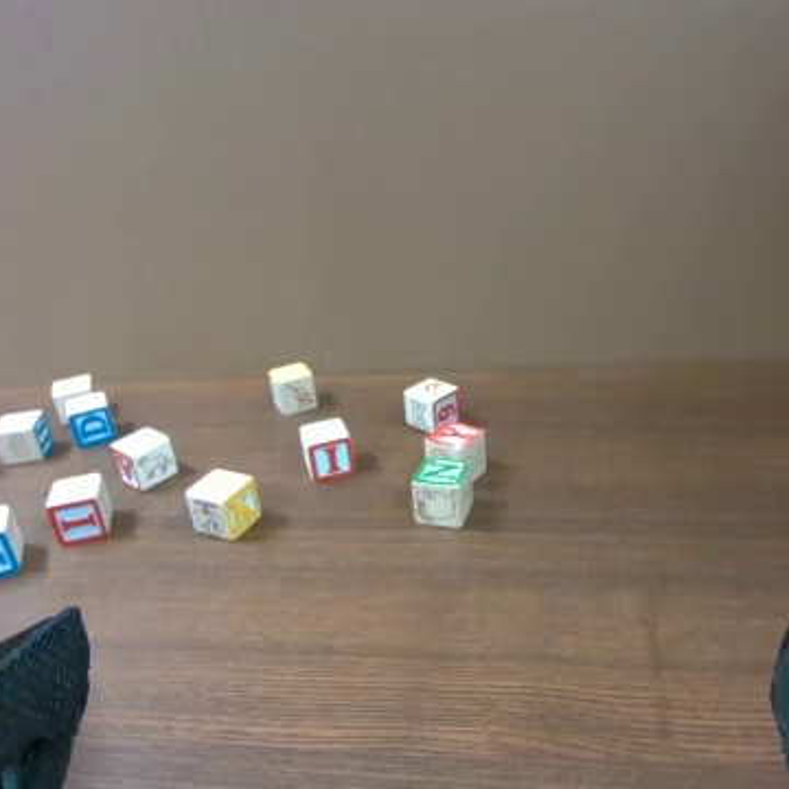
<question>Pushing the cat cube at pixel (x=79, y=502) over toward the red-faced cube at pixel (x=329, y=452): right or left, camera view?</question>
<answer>Right</answer>
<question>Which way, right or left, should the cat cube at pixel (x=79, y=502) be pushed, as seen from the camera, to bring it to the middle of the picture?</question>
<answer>Right</answer>
